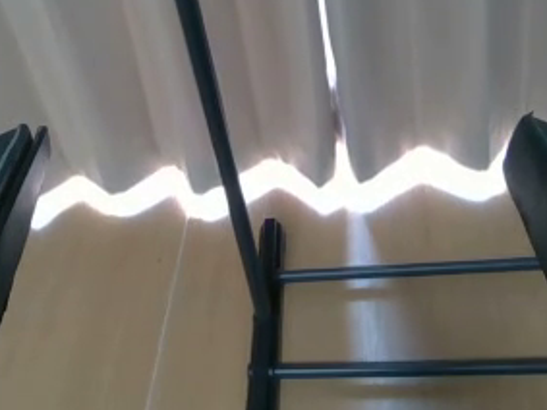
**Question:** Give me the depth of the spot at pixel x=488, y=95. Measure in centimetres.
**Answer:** Roughly 100.4cm from the viewpoint.

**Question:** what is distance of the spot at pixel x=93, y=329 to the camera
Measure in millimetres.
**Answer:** 1046mm from the camera.

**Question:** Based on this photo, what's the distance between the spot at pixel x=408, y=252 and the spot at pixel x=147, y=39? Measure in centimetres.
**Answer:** It's about 53.5cm.

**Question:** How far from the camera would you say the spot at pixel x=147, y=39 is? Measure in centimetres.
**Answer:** Somewhere near 97.4cm.

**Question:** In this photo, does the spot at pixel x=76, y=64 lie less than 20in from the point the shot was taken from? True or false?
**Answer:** false

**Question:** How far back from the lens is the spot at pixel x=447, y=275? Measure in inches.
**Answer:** Roughly 39.2in.

